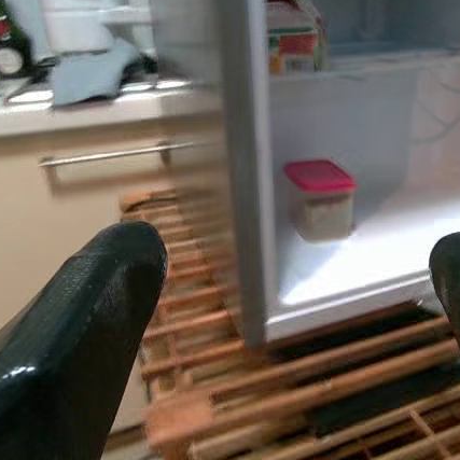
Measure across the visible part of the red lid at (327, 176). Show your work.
Actual span ≈ 7.2 cm
Endpoints: (287, 176), (350, 176)
Span in the image = 350 − 287 = 63 px
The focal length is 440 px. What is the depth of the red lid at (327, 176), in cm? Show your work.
Depth = focal length × actual span / span in the image = 440 × 7.2 / 63 = 50.3 cm
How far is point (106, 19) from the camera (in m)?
0.881
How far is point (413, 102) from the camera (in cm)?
57.2
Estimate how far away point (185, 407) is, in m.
0.345
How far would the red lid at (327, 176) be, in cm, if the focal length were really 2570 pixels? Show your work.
Depth = focal length × actual span / span in the image = 2570 × 7.2 / 63 = 293.7 cm
